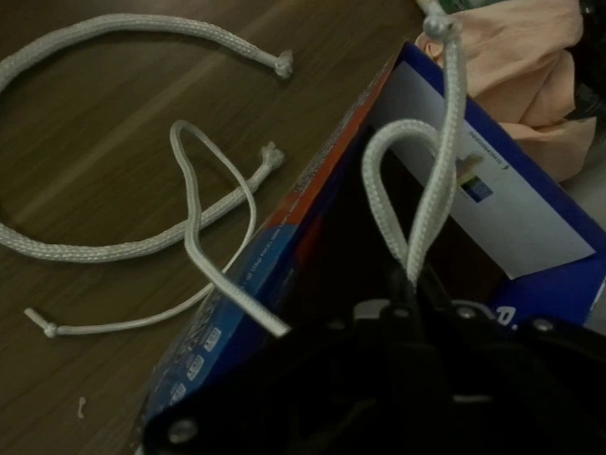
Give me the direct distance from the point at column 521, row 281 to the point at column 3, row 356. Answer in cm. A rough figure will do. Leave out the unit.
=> 40
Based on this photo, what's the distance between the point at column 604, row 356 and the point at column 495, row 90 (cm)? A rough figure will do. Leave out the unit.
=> 37
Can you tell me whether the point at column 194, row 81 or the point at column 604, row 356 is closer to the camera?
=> point at column 604, row 356
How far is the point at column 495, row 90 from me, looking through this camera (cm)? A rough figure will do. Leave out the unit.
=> 42
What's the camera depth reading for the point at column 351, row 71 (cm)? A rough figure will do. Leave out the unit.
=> 49
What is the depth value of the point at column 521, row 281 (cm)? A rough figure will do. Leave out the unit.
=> 31
